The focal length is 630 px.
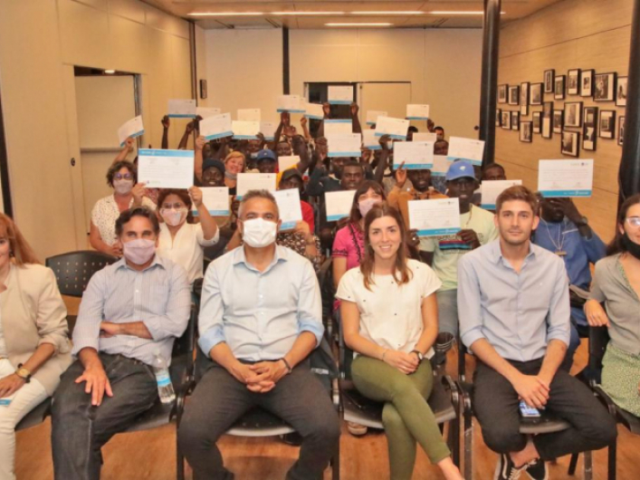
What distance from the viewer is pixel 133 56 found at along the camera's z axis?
10107 mm

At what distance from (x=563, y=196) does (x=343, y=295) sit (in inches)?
78.8

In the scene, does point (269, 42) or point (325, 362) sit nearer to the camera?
point (325, 362)

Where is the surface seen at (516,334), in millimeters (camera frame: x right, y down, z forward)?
(1012, 487, 3263)

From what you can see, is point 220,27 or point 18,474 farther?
point 220,27

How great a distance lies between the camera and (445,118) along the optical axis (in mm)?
15629

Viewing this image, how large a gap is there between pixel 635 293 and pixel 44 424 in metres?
3.55

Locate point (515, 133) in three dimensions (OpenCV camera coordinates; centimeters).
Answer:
(418, -227, 1354)

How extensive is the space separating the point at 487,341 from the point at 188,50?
12.0 meters

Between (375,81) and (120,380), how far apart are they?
13.4m

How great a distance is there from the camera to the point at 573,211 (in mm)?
4308

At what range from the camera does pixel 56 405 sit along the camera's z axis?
2.92 m

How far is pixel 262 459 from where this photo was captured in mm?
3632

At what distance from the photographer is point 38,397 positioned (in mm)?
3055

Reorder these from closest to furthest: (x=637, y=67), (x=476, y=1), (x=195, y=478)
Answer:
(x=195, y=478) → (x=637, y=67) → (x=476, y=1)

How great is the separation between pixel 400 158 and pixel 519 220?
276cm

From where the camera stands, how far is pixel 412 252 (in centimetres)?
398

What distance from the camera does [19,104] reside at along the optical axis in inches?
253

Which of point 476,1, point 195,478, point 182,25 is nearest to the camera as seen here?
point 195,478

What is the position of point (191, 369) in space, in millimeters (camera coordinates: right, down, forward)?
(-679, 686, 3330)

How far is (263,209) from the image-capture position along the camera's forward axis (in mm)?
3376

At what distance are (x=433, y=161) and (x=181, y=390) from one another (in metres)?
4.30

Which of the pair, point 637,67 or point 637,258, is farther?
point 637,67
